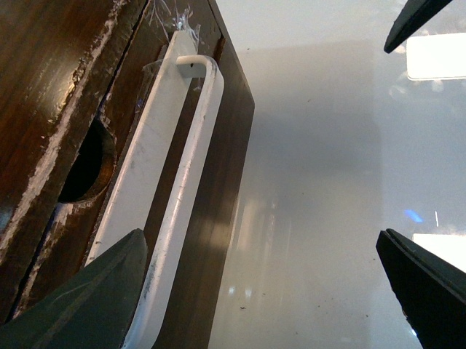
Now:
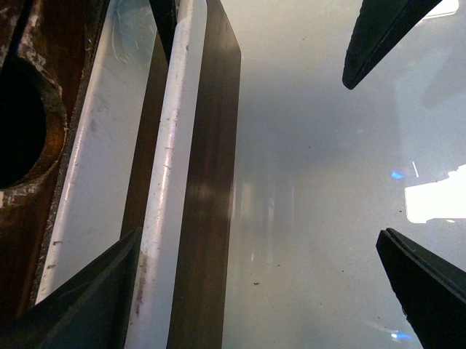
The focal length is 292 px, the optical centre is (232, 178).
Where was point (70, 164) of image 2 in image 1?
[114, 190]
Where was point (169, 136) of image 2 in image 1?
[183, 178]
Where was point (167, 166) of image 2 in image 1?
[179, 199]
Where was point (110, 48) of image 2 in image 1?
[151, 111]
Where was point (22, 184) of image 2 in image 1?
[83, 200]
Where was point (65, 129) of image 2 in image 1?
[114, 165]
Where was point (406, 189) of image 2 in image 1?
hidden
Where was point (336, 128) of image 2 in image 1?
[329, 179]
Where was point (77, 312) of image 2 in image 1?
on the gripper
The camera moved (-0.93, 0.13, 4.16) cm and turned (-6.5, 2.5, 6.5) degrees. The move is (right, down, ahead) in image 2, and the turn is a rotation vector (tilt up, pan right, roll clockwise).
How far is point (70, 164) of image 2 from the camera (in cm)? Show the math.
Match in image 1: (114, 190)
Lens distortion: small
With the camera's turn undone = (114, 190) rotated by (6.5, -2.5, -6.5) degrees = (99, 171)
Disparity in x = 99 − 70 = 29 px
Pixels from centre = 99 − 232 = -133 px
Depth = (focal length × move right − pixels from centre × move ahead) ÷ disparity = (292 × (-0.93) − (-133) × 4.16) ÷ 29 = (-271.56 − (-553.28)) ÷ 29 = 281.72 ÷ 29 = 9.7 cm
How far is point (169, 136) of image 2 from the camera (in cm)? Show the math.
Match in image 1: (183, 178)
Lens distortion: small
With the camera's turn undone = (183, 178) rotated by (6.5, -2.5, -6.5) degrees = (168, 151)
Disparity in y = 151 − 136 = 15 px
Pixels from centre = 151 − 178 = -27 px
Depth = (focal length × move down − pixels from centre × move ahead) ÷ disparity = (292 × 0.13 − (-27) × 4.16) ÷ 15 = (37.96 − (-112.32)) ÷ 15 = 150.28 ÷ 15 = 10.0 cm
